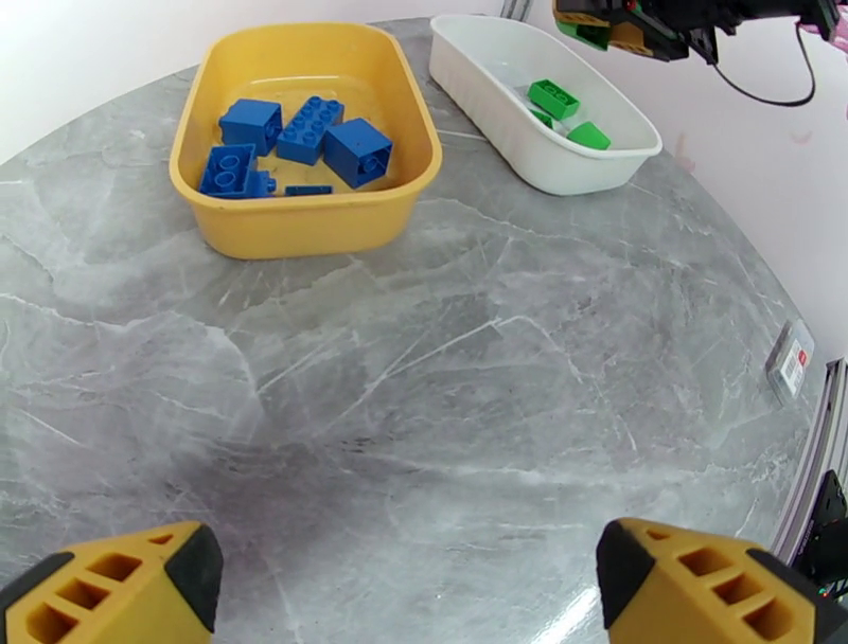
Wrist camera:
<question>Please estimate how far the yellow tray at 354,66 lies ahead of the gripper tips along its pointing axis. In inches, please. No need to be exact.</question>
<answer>14</answer>
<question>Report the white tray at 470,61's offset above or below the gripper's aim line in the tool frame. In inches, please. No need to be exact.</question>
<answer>up by 5</answer>
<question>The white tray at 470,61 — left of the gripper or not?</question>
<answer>No</answer>
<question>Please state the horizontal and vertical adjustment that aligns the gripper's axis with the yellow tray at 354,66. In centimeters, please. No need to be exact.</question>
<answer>left by 5, then up by 14</answer>
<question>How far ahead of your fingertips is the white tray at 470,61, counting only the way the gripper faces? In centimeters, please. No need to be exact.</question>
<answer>33</answer>
